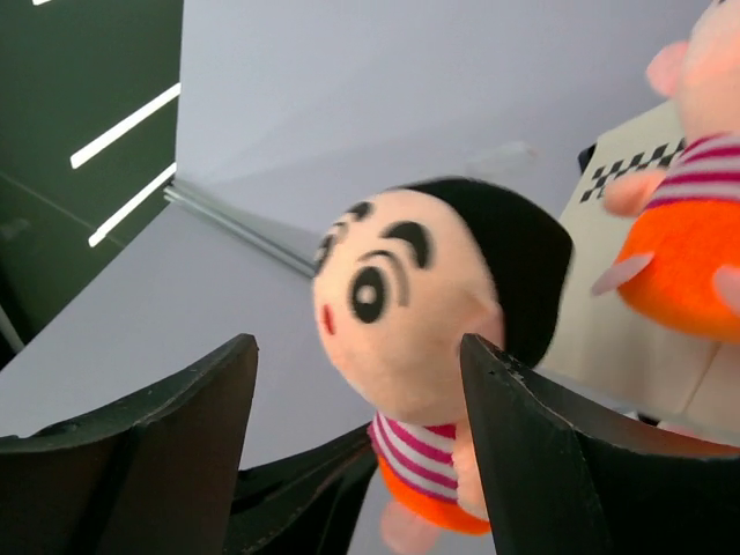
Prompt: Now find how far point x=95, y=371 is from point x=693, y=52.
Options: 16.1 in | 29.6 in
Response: 29.6 in

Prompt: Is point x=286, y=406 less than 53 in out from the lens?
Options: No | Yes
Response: Yes

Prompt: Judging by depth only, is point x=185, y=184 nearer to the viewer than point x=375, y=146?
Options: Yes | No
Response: No

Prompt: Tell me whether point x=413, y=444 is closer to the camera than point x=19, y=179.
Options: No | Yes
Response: Yes

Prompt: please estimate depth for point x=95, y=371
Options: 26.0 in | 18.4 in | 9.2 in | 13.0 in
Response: 26.0 in

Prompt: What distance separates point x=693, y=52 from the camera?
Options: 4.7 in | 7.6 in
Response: 7.6 in

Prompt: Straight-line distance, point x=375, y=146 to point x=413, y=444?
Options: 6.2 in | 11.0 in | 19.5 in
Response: 19.5 in

